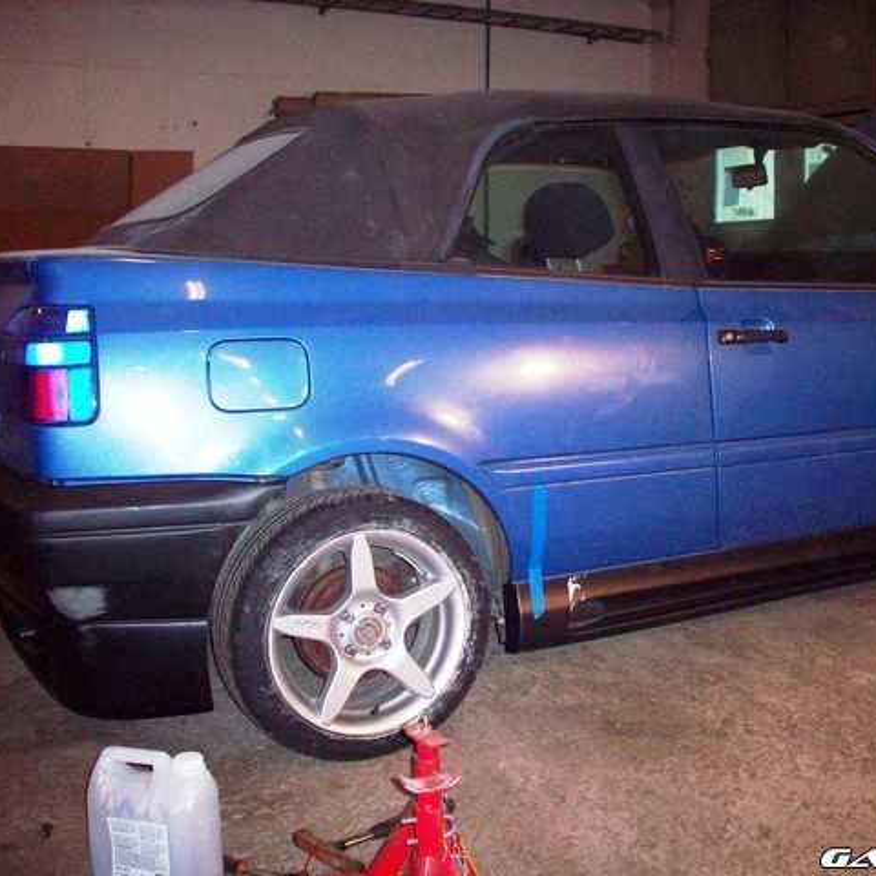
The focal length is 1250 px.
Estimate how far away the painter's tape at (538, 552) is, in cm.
270.0
